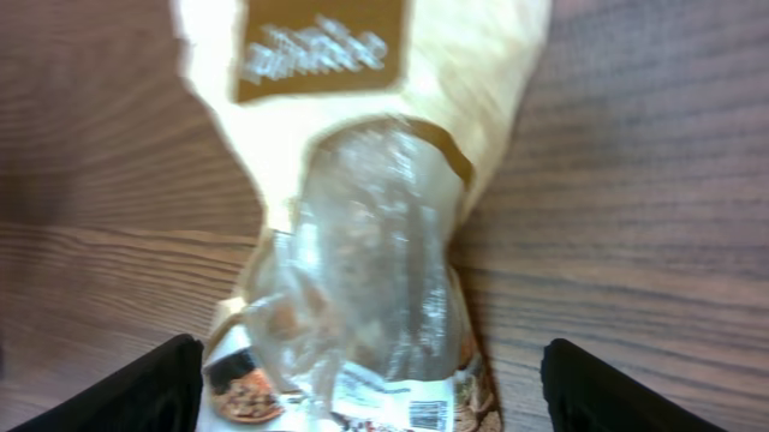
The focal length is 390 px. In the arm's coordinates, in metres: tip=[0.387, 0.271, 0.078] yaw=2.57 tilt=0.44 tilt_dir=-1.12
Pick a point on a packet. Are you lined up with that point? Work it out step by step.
Packet: pixel (358, 91)
Going straight down, the gripper lands at: (425, 297)
Offset right in the image ≈ -0.021 m
Offset up in the image ≈ 0.066 m
Image right, in the arm's axes = (cos(yaw), sin(yaw)) = (cos(2.57), sin(2.57)) = (-0.841, 0.541)
Image up, in the arm's axes = (-sin(yaw), cos(yaw)) = (-0.541, -0.841)
Move = offset right × image right + offset up × image up = -0.021 × (-0.841, 0.541) + 0.066 × (-0.541, -0.841) = (-0.018, -0.067) m
New position = tip + move = (0.387, 0.271) + (-0.018, -0.067) = (0.369, 0.204) m
Length of the move = √((-0.018)² + (-0.067)²) = 0.069 m
Lined up (within 0.02 m)? 0.069 ≥ 0.02, so no
